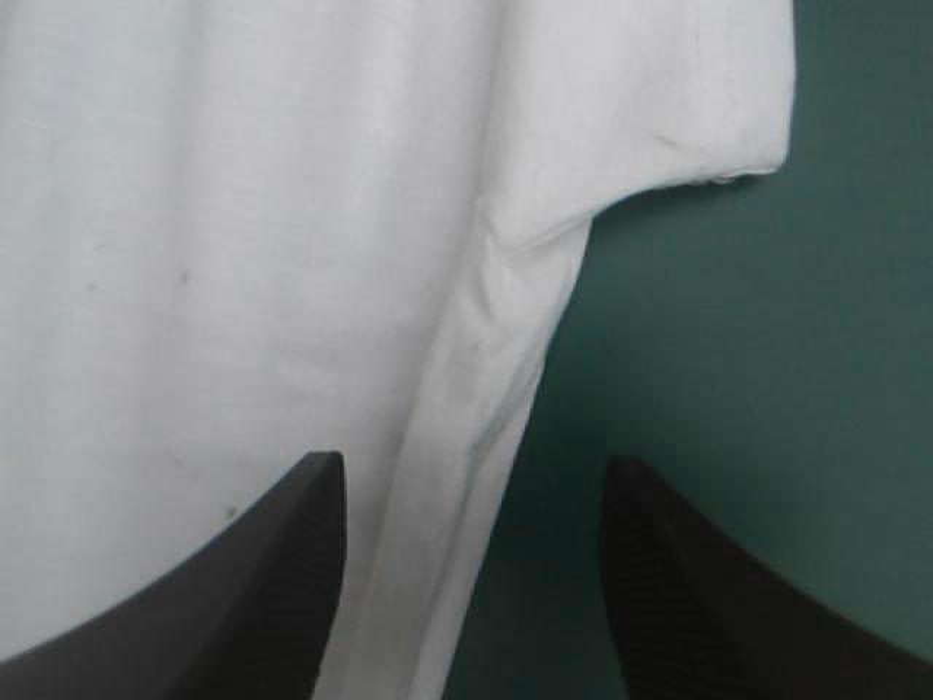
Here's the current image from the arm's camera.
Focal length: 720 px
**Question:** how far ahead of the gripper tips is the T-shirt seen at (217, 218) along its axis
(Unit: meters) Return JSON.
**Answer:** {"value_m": 0.076}

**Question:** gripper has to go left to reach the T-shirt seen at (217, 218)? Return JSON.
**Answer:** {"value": true}

